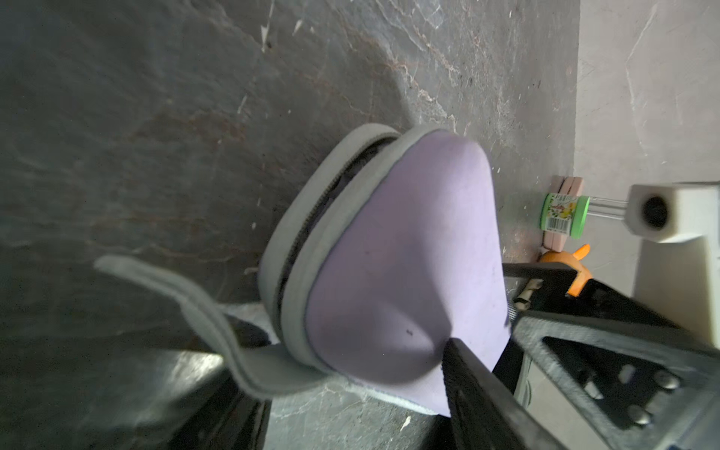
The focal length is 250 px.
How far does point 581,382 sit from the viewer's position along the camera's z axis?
13.4cm

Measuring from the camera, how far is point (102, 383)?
0.063m

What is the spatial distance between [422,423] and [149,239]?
0.248 m

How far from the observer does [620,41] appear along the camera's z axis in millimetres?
374

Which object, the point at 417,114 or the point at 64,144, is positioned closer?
the point at 64,144

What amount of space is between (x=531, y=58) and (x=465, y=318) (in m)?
0.257

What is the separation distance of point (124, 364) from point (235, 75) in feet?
0.256

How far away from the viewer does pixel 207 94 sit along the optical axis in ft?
0.220

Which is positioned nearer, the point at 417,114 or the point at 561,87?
the point at 417,114

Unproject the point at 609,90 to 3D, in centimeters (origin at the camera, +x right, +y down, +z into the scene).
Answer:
(44.2, -20.5, 44.3)

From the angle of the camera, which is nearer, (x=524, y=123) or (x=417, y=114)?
(x=417, y=114)

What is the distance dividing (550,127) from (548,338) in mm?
319

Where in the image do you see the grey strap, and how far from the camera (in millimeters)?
[186, 304], 73 millimeters

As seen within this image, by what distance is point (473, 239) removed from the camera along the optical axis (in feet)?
0.295

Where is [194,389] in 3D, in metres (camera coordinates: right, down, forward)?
(-0.052, 0.051, 0.079)

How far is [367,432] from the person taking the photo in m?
0.157

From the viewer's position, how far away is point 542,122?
1.030ft

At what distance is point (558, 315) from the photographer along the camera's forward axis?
0.138 meters
